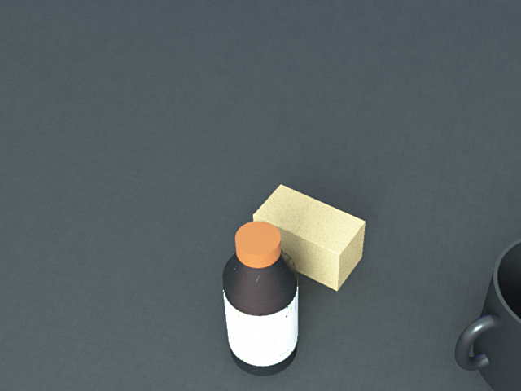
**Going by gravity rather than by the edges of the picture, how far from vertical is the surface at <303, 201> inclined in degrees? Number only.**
90

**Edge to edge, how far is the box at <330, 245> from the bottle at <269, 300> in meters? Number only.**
0.051

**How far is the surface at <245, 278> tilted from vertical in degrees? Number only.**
27

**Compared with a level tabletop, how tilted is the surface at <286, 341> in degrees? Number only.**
90

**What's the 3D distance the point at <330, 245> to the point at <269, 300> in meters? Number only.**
0.108

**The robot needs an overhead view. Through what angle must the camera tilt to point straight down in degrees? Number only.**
44

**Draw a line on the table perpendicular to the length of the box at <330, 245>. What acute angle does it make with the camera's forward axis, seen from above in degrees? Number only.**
34

